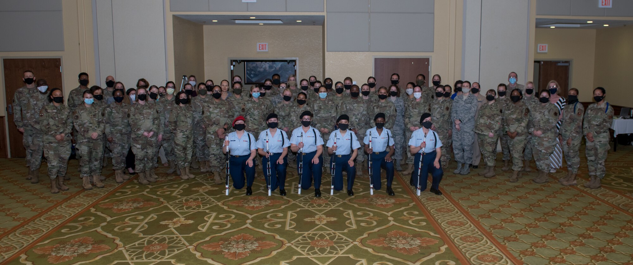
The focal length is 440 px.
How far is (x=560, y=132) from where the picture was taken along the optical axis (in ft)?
25.1

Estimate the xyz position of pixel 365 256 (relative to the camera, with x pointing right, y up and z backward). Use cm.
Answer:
(52, -132, -463)

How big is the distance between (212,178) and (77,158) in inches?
151

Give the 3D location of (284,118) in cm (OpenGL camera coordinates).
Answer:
(-63, 28, -840)

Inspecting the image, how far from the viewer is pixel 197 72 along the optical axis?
41.0 ft

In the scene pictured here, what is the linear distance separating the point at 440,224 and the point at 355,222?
3.55 feet

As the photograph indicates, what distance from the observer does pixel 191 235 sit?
17.3 ft

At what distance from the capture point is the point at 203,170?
28.3 ft

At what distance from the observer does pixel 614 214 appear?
5918 millimetres

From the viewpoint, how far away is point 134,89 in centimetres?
834

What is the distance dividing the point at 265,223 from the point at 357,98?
361 cm

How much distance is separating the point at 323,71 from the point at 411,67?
2286mm

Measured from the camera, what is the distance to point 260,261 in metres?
4.55

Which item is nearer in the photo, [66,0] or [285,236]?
[285,236]

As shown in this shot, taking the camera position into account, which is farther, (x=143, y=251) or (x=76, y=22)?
(x=76, y=22)

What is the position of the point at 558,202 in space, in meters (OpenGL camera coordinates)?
(3.63, -1.04, -6.52)

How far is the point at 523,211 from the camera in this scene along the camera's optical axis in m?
6.07

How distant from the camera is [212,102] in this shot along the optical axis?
803 centimetres

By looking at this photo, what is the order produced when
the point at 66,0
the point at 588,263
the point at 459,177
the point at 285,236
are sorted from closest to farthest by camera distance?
1. the point at 588,263
2. the point at 285,236
3. the point at 459,177
4. the point at 66,0

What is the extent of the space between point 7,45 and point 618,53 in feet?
56.5

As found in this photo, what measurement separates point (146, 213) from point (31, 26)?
716 centimetres

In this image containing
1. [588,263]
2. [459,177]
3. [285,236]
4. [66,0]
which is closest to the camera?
[588,263]

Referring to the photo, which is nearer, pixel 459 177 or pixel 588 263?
pixel 588 263
